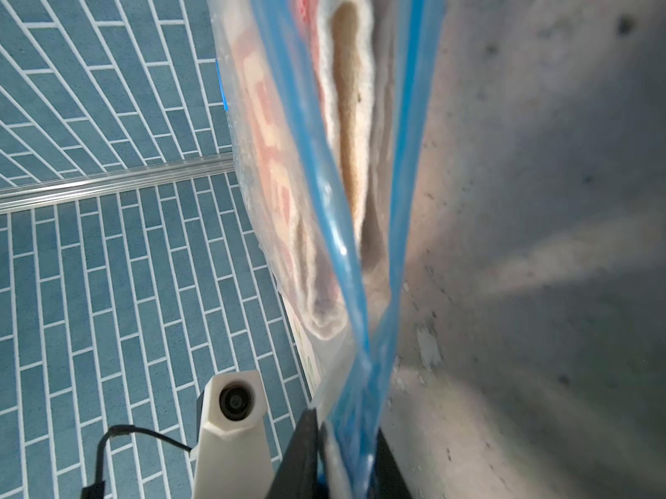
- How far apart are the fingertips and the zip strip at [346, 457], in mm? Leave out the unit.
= 20
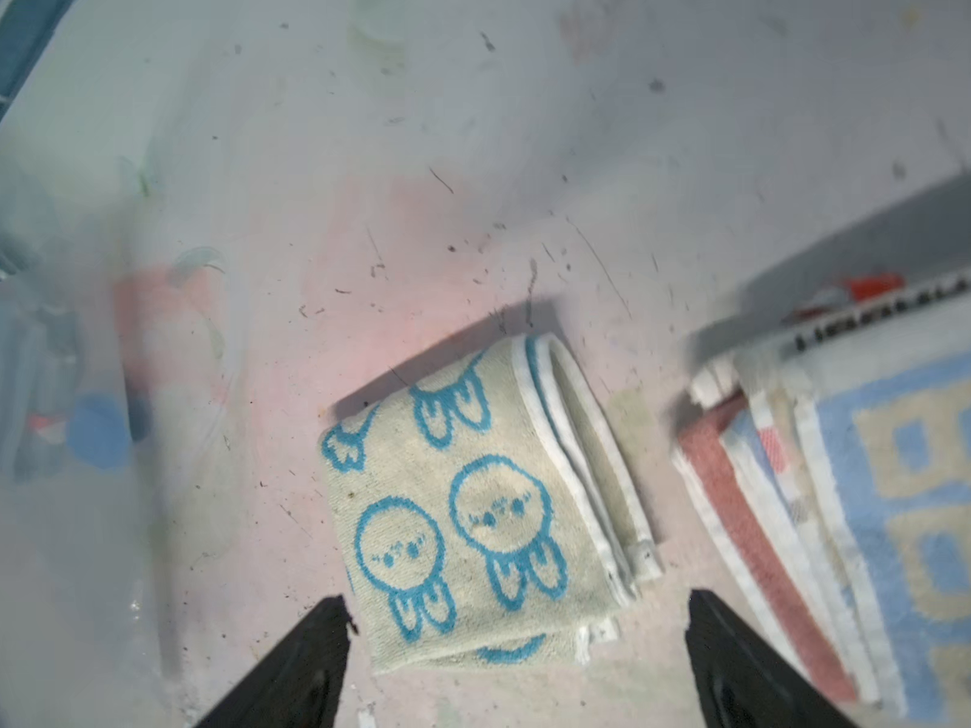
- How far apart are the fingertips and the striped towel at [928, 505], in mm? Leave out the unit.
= 146
